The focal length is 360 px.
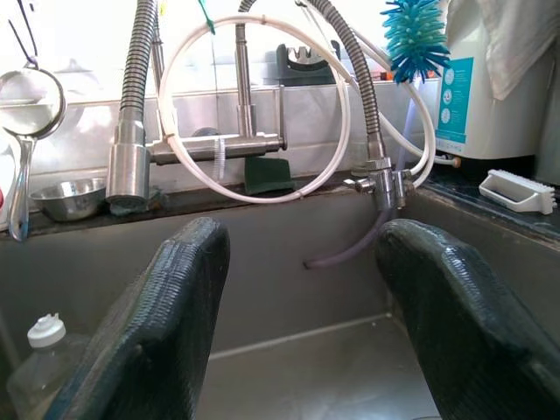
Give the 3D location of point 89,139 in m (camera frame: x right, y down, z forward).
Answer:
(-0.229, -0.082, 0.424)

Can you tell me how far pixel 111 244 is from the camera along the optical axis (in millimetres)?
407

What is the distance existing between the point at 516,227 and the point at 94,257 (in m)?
0.440

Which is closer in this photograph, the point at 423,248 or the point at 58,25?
the point at 423,248

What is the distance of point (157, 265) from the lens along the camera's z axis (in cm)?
6.8

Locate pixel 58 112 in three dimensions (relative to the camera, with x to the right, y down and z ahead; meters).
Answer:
(-0.245, -0.105, 0.388)

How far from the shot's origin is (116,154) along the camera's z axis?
207 millimetres

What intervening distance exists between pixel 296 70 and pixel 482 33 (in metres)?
0.232

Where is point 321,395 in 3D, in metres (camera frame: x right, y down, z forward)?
(0.051, 0.231, 0.433)

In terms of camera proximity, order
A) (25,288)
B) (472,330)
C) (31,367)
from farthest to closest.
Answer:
(25,288) > (31,367) > (472,330)

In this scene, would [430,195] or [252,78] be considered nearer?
[430,195]

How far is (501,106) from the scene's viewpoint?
1.309ft

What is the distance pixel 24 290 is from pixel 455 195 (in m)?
0.496

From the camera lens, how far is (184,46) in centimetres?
38.6

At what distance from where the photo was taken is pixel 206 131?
45.4 cm

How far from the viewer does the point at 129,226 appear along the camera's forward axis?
0.405 m

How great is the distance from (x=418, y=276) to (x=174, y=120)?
1.234ft

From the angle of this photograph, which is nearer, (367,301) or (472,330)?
(472,330)

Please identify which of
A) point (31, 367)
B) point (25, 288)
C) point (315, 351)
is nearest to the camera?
point (31, 367)

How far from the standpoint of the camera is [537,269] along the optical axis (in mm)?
299

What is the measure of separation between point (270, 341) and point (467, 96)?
0.416 metres

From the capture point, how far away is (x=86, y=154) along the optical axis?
427 mm

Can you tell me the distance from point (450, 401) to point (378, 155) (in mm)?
292
